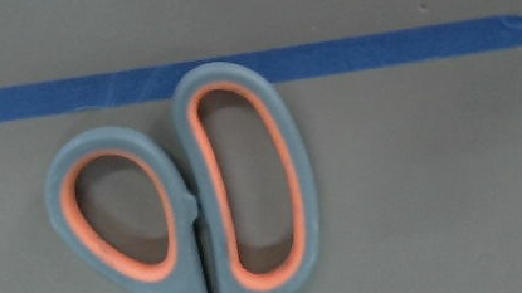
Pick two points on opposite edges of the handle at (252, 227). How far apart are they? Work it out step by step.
Real size ≈ 3.3 cm
Edge pixels: (211, 237), (317, 214)
Size in the image = √((317 − 211)² + (237 − 214)²) = 108 px
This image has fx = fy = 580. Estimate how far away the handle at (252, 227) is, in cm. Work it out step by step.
Distance = focal length × real size / size in the image = 580 × 3.3 / 108 = 17.7 cm
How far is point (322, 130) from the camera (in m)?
0.177
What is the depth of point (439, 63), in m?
0.173
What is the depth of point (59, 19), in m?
0.169
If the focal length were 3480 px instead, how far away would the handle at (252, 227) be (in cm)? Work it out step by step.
Distance = focal length × real size / size in the image = 3480 × 3.3 / 108 = 106.3 cm
